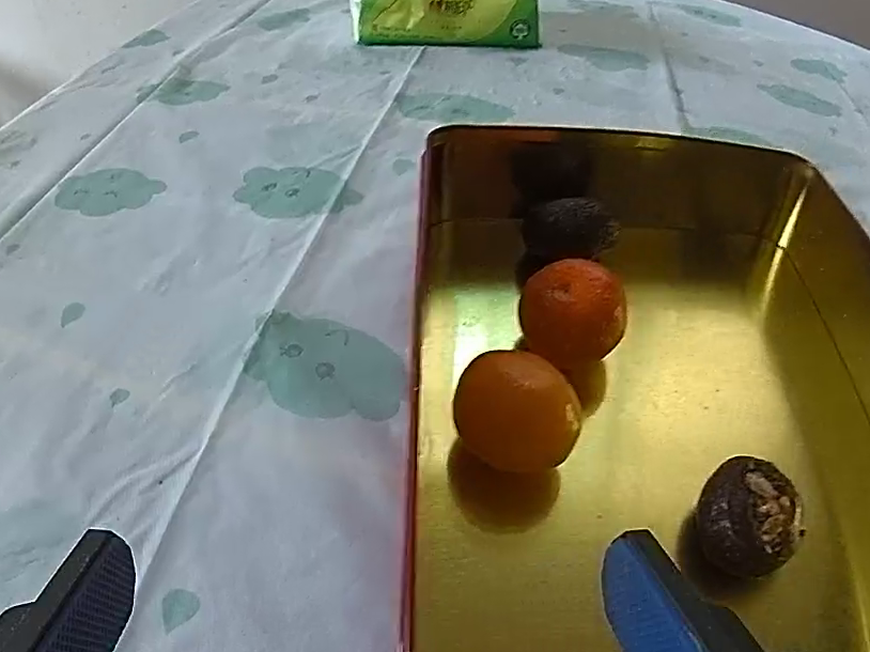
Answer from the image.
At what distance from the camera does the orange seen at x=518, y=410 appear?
Approximately 18.4 cm

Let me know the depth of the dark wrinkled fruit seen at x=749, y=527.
Approximately 15.8 cm

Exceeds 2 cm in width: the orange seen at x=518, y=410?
Yep

